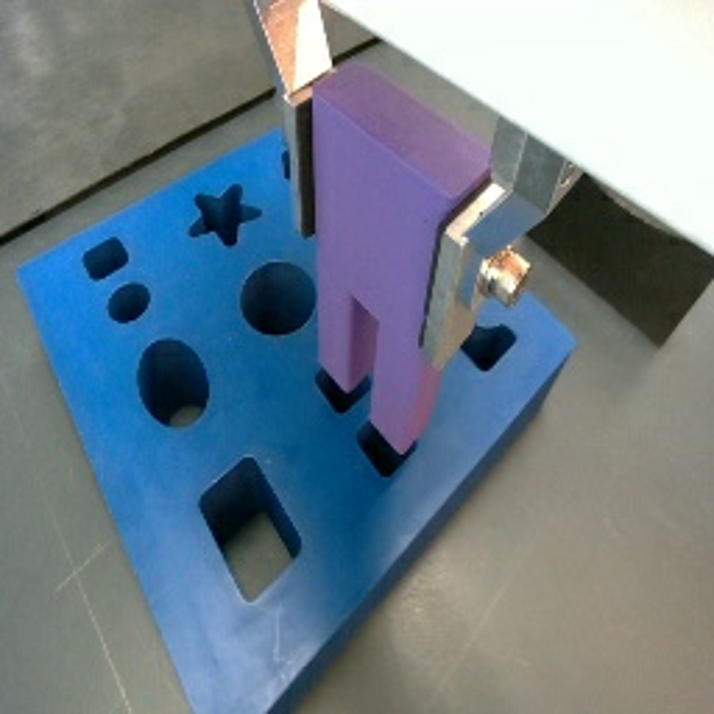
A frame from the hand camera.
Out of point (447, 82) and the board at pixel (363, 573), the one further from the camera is point (447, 82).
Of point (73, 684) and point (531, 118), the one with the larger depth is point (73, 684).
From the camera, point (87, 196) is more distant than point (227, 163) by 5.2 centimeters.
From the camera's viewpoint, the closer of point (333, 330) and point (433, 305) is point (433, 305).
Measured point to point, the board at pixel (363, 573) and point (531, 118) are 14.8 centimeters apart.
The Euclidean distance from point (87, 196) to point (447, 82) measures 36.0 centimeters.
